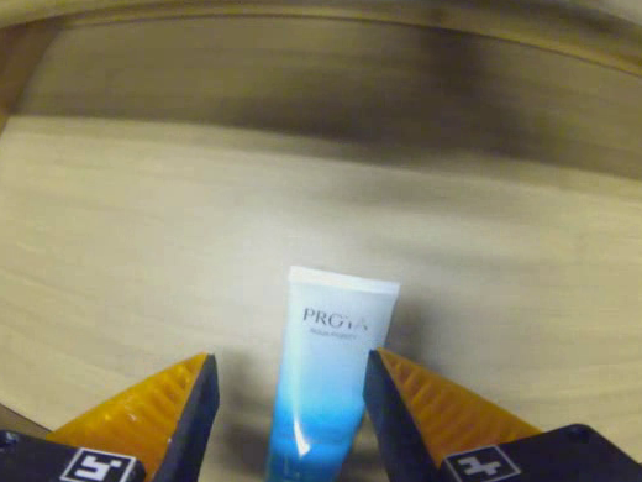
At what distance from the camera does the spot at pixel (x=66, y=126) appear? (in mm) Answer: 204
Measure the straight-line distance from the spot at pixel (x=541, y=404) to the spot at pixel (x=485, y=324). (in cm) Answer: 6.2
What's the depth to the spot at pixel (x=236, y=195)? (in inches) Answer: 7.4
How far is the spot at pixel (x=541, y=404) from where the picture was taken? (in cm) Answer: 15.8
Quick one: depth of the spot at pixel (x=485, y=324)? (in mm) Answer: 169
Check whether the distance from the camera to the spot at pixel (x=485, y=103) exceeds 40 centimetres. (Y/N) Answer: N
